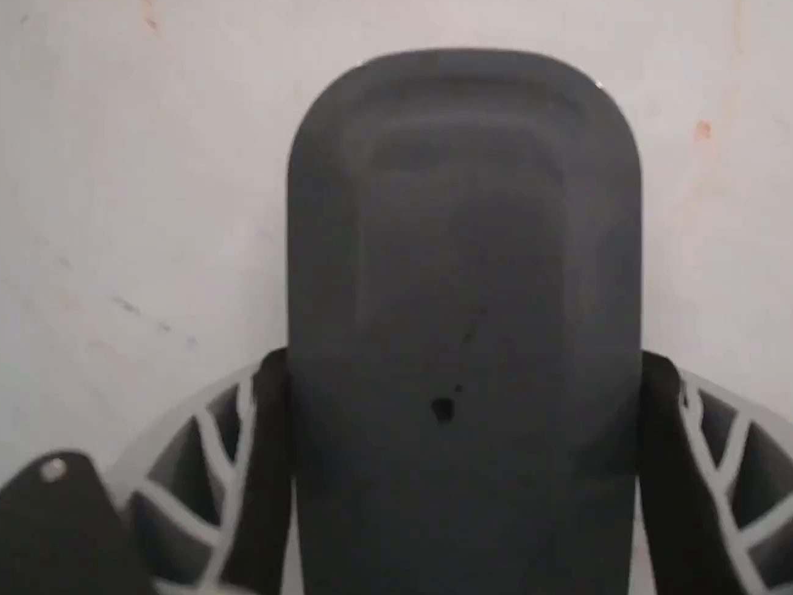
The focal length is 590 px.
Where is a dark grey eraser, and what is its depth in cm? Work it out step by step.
Position in the image: (463, 370)
Edges: (291, 388), (638, 388)
Size in pixels = 638 − 291 = 347 px
Actual size ≈ 5.8 cm
Depth = focal length × actual size ÷ size in pixels = 590 × 5.8 ÷ 347 = 9.9 cm
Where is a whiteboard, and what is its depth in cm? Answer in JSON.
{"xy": [45, 161], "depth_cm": 11.9}
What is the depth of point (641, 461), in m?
0.099
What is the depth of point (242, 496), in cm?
7.0
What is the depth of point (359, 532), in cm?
9.4
